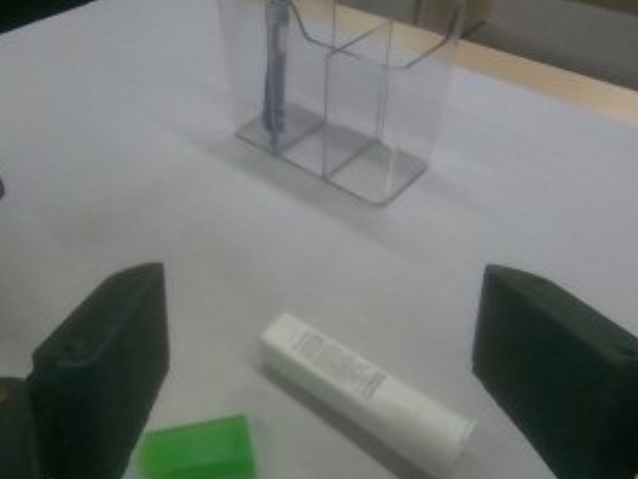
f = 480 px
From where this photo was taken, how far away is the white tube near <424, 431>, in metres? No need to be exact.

About 0.17 metres.

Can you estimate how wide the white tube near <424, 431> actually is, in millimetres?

About 21 millimetres.

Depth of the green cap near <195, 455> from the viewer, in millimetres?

About 175 millimetres.

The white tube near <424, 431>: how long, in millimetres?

About 85 millimetres.

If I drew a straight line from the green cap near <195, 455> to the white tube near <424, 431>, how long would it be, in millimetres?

About 83 millimetres.

